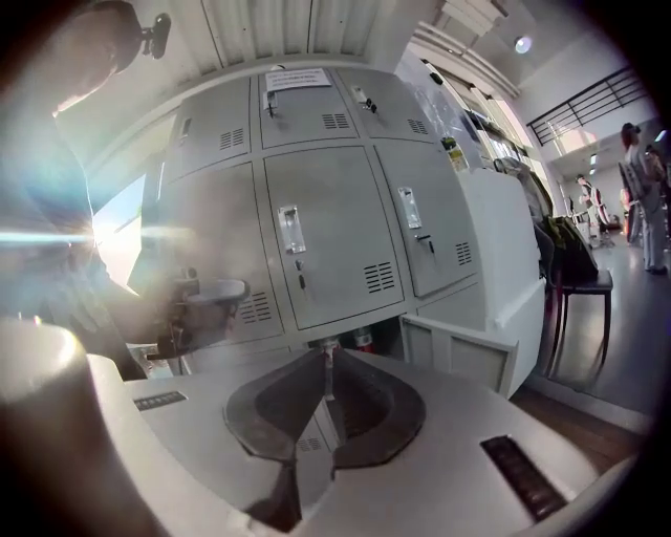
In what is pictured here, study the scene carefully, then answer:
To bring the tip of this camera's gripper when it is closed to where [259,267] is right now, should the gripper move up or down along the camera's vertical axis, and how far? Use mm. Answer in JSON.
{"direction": "up", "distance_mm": 55}

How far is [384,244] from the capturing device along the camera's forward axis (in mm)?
363

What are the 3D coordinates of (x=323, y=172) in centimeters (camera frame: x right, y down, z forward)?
(-2.6, -23.3, 34.7)

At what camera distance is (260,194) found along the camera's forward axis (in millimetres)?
325

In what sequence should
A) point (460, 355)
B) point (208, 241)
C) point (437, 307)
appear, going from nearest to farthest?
1. point (460, 355)
2. point (208, 241)
3. point (437, 307)

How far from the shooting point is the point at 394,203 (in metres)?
0.370

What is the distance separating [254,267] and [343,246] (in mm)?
201

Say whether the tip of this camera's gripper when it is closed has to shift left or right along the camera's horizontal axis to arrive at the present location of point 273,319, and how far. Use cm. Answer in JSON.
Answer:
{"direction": "left", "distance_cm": 12.6}

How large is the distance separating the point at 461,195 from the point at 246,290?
0.627 metres

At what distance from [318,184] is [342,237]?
0.141m

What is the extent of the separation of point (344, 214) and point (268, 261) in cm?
19.9

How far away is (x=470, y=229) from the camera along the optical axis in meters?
0.404

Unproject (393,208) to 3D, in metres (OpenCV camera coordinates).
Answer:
(0.150, -0.153, 0.370)

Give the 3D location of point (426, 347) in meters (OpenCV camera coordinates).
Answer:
(0.204, 0.174, 0.301)

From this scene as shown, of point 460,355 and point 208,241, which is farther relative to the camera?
point 208,241

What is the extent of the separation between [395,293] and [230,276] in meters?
0.382

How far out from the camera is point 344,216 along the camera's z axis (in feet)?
1.154

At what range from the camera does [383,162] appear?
1.211 feet

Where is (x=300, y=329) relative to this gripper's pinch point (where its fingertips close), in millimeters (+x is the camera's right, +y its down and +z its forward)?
(-67, 81, 226)

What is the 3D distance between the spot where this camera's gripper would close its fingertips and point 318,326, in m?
0.243

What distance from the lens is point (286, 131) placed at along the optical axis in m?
0.336

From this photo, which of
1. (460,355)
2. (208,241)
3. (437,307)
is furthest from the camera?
(437,307)

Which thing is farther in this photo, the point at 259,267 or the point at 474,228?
the point at 474,228

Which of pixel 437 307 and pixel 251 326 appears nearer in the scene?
pixel 251 326

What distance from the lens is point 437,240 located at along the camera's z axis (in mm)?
382

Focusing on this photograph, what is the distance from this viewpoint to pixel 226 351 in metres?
0.304

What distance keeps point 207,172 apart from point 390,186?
477 mm
